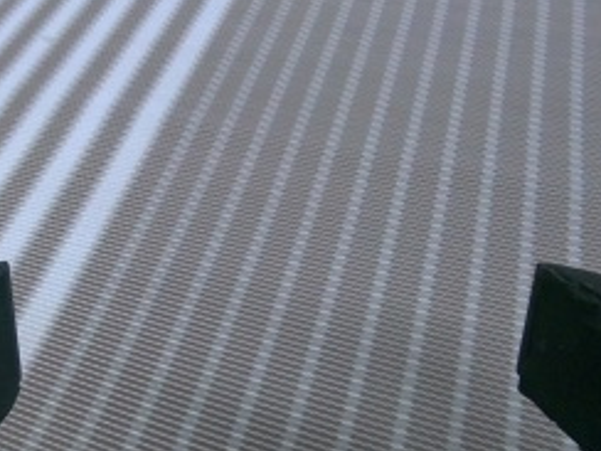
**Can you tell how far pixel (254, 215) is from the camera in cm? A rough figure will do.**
17 centimetres

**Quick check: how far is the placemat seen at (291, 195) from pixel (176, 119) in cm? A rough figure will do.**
6 centimetres

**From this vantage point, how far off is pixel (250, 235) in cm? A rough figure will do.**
17 centimetres

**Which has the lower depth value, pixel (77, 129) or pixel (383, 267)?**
Pixel (383, 267)

